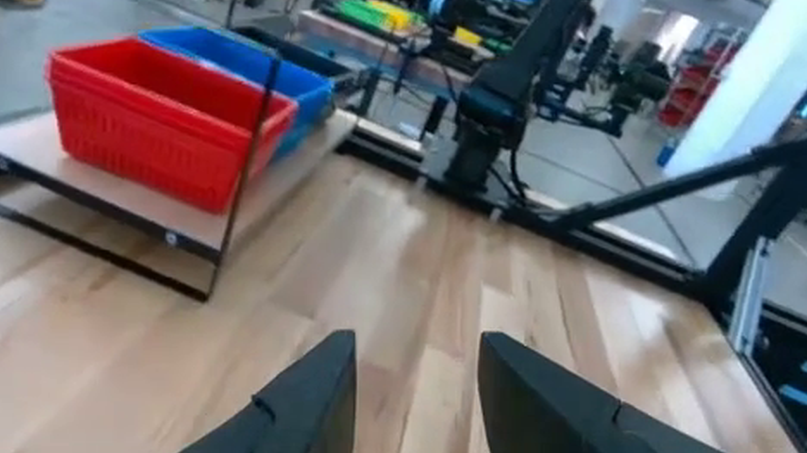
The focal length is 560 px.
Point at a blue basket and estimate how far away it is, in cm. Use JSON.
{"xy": [228, 50], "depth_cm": 57.2}
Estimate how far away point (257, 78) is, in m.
0.584
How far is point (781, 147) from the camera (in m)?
0.661
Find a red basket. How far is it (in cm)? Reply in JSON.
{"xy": [156, 112], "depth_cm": 37.7}
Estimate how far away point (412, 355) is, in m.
0.442
